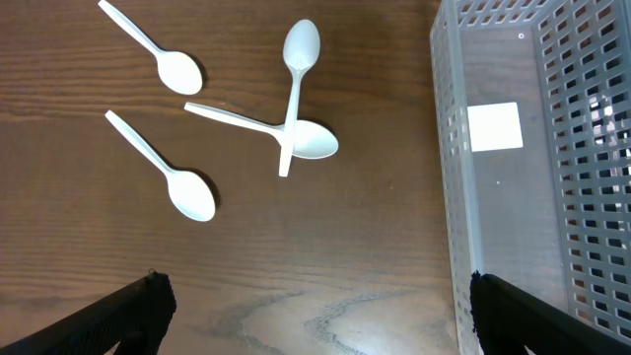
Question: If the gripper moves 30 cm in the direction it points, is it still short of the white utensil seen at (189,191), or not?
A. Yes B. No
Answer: B

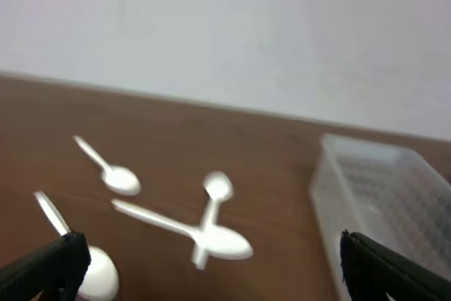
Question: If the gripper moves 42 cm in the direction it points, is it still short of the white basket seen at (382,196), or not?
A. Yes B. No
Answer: B

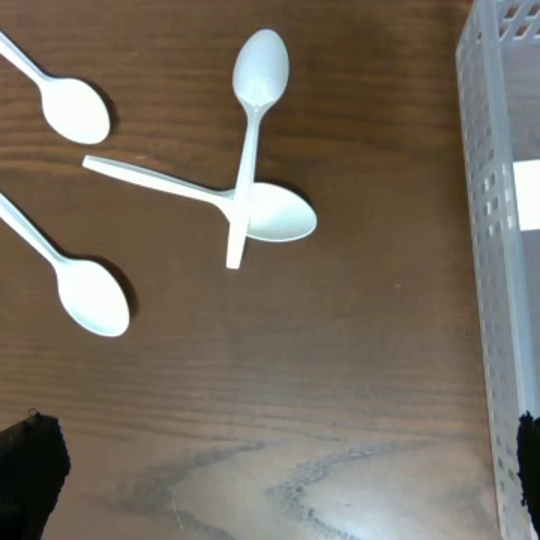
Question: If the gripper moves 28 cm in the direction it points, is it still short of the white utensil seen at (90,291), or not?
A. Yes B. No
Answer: B

